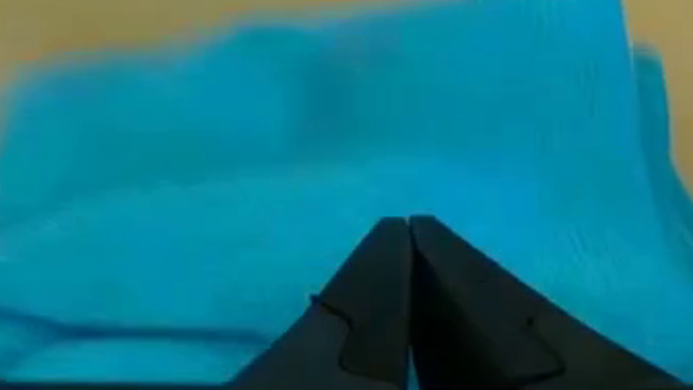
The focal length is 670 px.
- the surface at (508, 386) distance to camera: 6.1 cm.
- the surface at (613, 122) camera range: 16.7 cm.
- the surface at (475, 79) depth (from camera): 17.0 cm.
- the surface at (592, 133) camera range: 16.7 cm.
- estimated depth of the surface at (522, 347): 6.5 cm.
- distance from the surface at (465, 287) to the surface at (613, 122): 10.8 cm.
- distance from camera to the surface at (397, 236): 9.5 cm.
